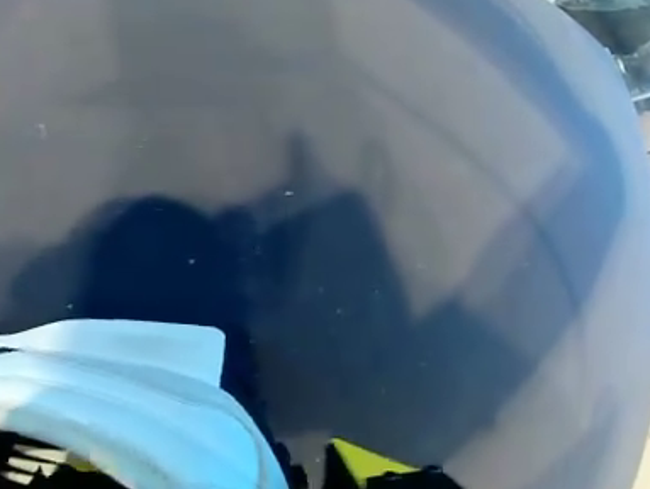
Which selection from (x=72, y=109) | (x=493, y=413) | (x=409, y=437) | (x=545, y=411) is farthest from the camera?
(x=545, y=411)

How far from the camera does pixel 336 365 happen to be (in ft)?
0.517

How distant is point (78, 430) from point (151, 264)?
90mm

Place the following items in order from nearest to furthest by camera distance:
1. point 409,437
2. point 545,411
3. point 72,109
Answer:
point 72,109 → point 409,437 → point 545,411

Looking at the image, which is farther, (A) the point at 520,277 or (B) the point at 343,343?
(A) the point at 520,277

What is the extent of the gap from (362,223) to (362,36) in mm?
114

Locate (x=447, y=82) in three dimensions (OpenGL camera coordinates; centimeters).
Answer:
(8.2, 10.5, -20.6)

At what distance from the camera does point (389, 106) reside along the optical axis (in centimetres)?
18.5

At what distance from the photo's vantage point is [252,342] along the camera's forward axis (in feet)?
0.474

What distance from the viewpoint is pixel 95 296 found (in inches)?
4.82

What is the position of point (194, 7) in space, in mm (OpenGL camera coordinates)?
(-59, 130, -153)

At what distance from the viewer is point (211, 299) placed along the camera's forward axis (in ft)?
0.460

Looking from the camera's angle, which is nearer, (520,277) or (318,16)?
(318,16)

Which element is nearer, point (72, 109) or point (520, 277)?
point (72, 109)

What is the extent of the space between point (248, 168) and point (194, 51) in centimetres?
6.8

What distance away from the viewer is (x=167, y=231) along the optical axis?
0.137 m

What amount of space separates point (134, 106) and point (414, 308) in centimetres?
16.4

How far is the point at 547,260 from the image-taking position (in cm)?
22.6

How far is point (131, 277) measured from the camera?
12.9 cm

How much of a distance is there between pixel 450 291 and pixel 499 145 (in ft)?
0.362

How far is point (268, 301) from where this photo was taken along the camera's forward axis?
0.149 meters

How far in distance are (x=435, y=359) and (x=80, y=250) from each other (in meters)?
0.179

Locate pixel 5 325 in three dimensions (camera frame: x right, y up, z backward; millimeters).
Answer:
(-134, -29, -105)
